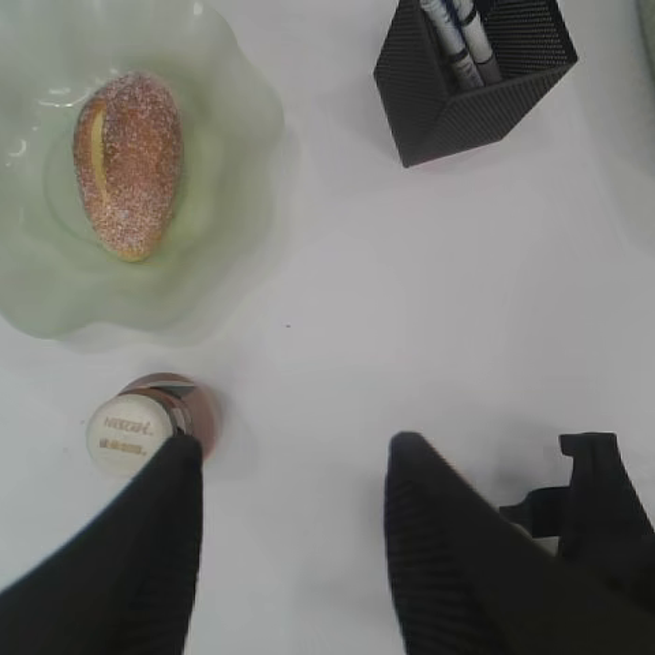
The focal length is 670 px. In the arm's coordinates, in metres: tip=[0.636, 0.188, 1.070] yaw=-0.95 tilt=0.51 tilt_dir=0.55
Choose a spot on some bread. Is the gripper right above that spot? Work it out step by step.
Bread: pixel (127, 149)
Going straight down, the gripper lands at: (266, 425)
Gap right in the picture ≈ -0.082 m
Gap up in the picture ≈ 0.156 m
Picture right, in the arm's axes = (cos(yaw), sin(yaw)) = (cos(-0.95), sin(-0.95)) = (0.582, -0.813)
Picture up, in the arm's axes = (-sin(yaw), cos(yaw)) = (0.813, 0.582)
Move = gap right × picture right + gap up × picture up = -0.082 × (0.582, -0.813) + 0.156 × (0.813, 0.582) = (0.079, 0.157) m
Target = tip + move = (0.636, 0.188) + (0.079, 0.157) = (0.715, 0.345) m
Distance to move = √(0.079² + 0.157²) = 0.176 m
Lined up (within 0.02 m)? 0.176 ≥ 0.02, so no
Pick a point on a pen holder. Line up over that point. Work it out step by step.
Pen holder: pixel (437, 119)
Going straight down, the gripper lands at: (266, 425)
Gap right in the picture ≈ 0.091 m
Gap up in the picture ≈ 0.171 m
Picture right, in the arm's axes = (cos(yaw), sin(yaw)) = (cos(-0.95), sin(-0.95)) = (0.582, -0.813)
Picture up, in the arm's axes = (-sin(yaw), cos(yaw)) = (0.813, 0.582)
Move = gap right × picture right + gap up × picture up = 0.091 × (0.582, -0.813) + 0.171 × (0.813, 0.582) = (0.192, 0.026) m
Target = tip + move = (0.636, 0.188) + (0.192, 0.026) = (0.828, 0.214) m
Distance to move = √(0.192² + 0.026²) = 0.194 m
Lined up before moving (within 0.02 m)? 0.194 ≥ 0.02, so no
